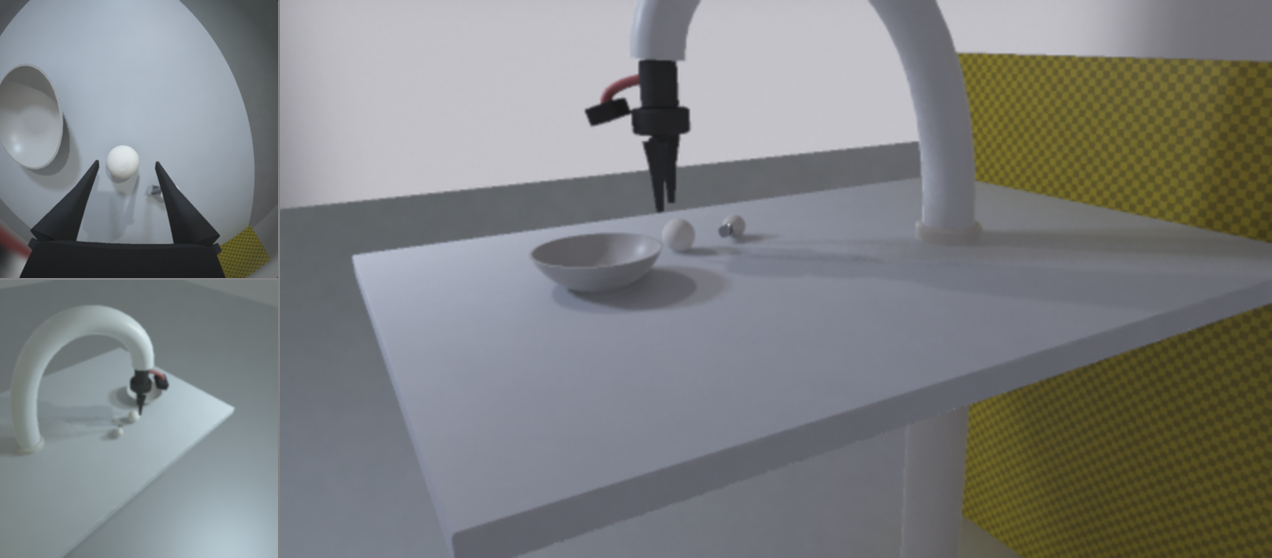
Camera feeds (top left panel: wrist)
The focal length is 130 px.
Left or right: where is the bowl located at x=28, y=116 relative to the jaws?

left

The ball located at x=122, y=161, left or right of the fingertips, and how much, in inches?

left by 0.2 inches

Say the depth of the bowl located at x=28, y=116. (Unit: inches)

about 6.5 inches

